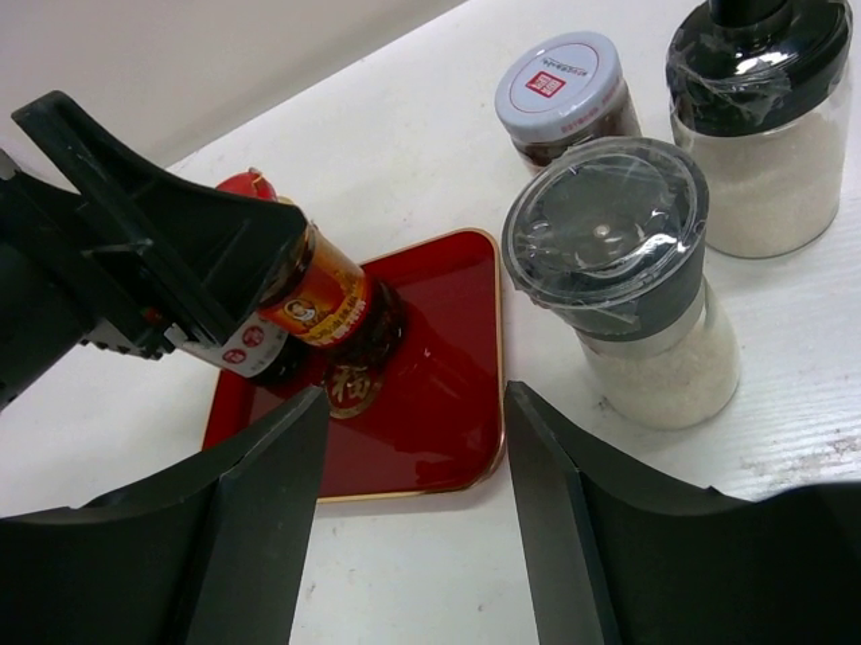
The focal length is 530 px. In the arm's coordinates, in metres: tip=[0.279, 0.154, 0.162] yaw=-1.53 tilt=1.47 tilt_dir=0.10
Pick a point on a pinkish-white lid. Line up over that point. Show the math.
Pinkish-white lid: pixel (565, 88)
Where the gripper would land: (580, 506)
Offset right in the picture ≈ 0.053 m, ignoring height (the point only appears left of the landing spot because of the viewpoint)
Offset up in the picture ≈ 0.162 m
Picture right, in the arm's axes = (cos(yaw), sin(yaw)) = (cos(-1.53), sin(-1.53)) = (0.041, -0.999)
Picture up, in the arm's axes = (-sin(yaw), cos(yaw)) = (0.999, 0.041)
Move = offset right × picture right + offset up × picture up = 0.053 × (0.041, -0.999) + 0.162 × (0.999, 0.041) = (0.164, -0.046) m
Target = tip + move = (0.279, 0.154) + (0.164, -0.046) = (0.443, 0.108) m
Length of the move = √(0.164² + (-0.046)²) = 0.170 m
Lined up before moving (within 0.02 m)? 0.170 ≥ 0.02, so no
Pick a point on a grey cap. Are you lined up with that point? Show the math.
Grey cap: pixel (632, 289)
Where the gripper would land: (580, 506)
Offset right in the picture ≈ 0.061 m
Offset up in the picture ≈ 0.023 m
Picture right, in the arm's axes = (cos(yaw), sin(yaw)) = (cos(-1.53), sin(-1.53)) = (0.041, -0.999)
Picture up, in the arm's axes = (-sin(yaw), cos(yaw)) = (0.999, 0.041)
Move = offset right × picture right + offset up × picture up = 0.061 × (0.041, -0.999) + 0.023 × (0.999, 0.041) = (0.025, -0.060) m
Target = tip + move = (0.279, 0.154) + (0.025, -0.060) = (0.304, 0.094) m
Length of the move = √(0.025² + (-0.060)²) = 0.065 m
Lined up (within 0.02 m)? 0.065 ≥ 0.02, so no
